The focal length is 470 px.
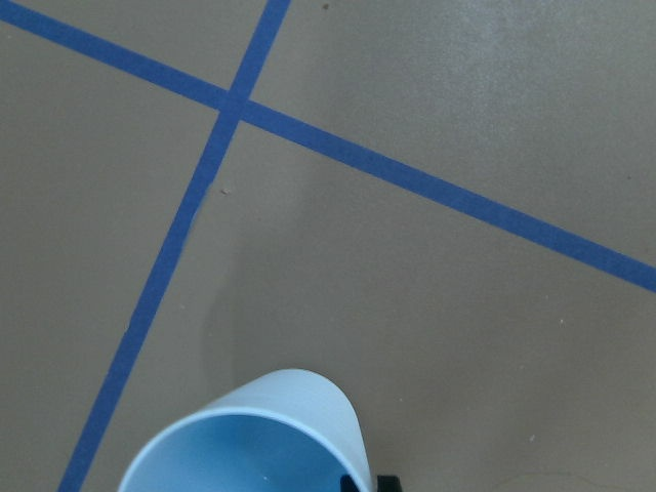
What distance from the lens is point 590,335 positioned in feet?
0.68

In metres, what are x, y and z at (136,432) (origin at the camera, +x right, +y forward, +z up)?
(-0.089, 0.218, -0.087)

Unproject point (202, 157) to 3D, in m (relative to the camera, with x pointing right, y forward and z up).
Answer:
(-0.058, 0.216, 0.040)

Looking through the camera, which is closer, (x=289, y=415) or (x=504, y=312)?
(x=289, y=415)

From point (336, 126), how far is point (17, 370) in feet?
0.61

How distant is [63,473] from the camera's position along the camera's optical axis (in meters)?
0.22

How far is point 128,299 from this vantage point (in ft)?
0.72

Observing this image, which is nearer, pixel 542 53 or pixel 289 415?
pixel 289 415

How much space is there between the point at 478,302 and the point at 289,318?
0.278 ft

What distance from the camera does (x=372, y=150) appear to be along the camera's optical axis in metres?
0.21

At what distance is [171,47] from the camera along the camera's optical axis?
21.7 cm

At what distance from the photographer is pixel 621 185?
0.679 ft

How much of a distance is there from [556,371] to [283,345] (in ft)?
0.40

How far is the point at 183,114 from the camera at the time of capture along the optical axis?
0.22 metres

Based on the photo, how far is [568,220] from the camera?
0.683 ft

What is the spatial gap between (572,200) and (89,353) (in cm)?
23.0

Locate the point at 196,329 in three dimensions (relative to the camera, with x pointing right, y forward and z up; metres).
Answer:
(-0.060, 0.217, -0.039)

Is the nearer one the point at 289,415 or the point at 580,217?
the point at 289,415

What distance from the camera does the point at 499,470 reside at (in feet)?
0.69

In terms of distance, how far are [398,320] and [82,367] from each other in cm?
14.8

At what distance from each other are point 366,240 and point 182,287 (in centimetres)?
8.7
